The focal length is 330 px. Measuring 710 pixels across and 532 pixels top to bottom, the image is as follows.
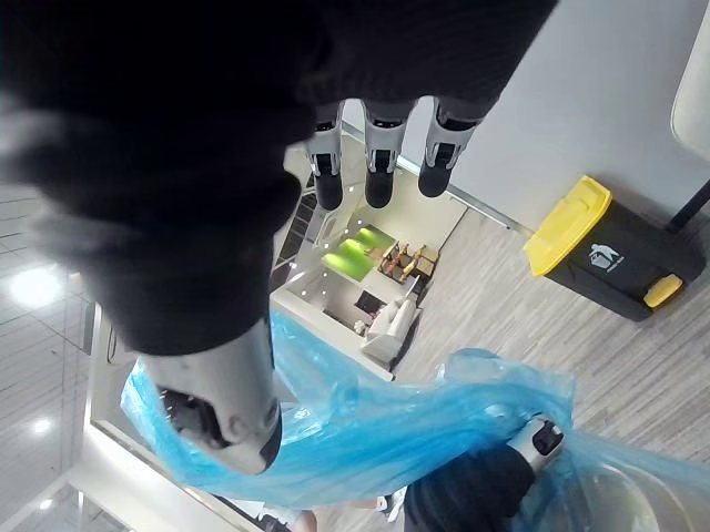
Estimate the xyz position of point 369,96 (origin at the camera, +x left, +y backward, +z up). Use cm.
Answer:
(-0.4, -6.2, 3.3)

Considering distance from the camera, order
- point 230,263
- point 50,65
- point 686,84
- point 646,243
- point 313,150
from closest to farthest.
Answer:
point 50,65
point 230,263
point 313,150
point 686,84
point 646,243

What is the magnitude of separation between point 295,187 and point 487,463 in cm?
22.5

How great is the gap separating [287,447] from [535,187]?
148.6 cm

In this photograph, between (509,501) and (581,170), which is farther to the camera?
(581,170)

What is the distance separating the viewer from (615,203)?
44.04 inches

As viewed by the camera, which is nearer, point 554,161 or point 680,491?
point 680,491

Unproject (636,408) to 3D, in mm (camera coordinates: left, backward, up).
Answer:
(-942, -1081, -425)

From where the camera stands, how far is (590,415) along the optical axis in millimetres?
1257

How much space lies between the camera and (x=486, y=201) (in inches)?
56.71

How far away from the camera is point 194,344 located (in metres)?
0.063

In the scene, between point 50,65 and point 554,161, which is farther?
point 554,161

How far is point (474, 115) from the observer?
13.3 cm

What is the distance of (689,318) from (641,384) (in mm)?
260

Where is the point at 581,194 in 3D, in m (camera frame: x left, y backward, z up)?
(-0.893, -1.272, 0.318)

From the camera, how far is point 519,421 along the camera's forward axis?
0.743 feet

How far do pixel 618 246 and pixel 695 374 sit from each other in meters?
0.422

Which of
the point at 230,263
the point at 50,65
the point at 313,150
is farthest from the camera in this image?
the point at 313,150

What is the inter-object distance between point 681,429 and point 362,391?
1194 millimetres

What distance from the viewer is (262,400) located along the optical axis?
0.253 feet

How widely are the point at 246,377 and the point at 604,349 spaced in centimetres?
175.0

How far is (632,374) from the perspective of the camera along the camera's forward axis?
118.0 cm

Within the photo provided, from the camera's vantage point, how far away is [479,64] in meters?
0.064
